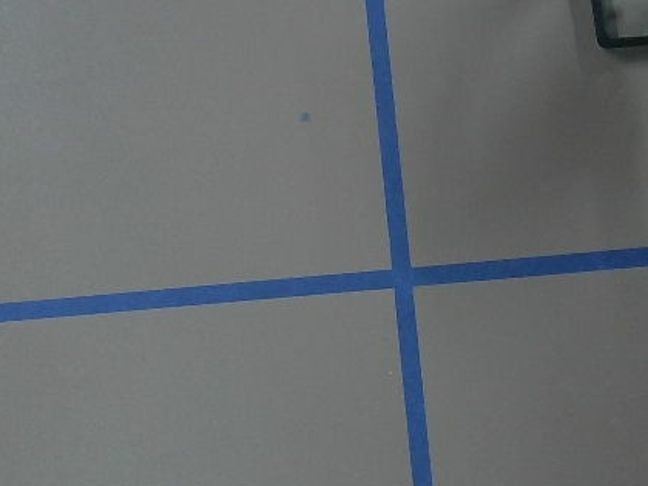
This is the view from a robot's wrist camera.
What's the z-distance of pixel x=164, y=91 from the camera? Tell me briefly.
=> 0.392 metres or so.
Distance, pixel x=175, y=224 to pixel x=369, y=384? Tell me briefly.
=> Looks like 0.136 metres.
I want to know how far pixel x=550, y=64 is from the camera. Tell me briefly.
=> Around 0.384 metres.
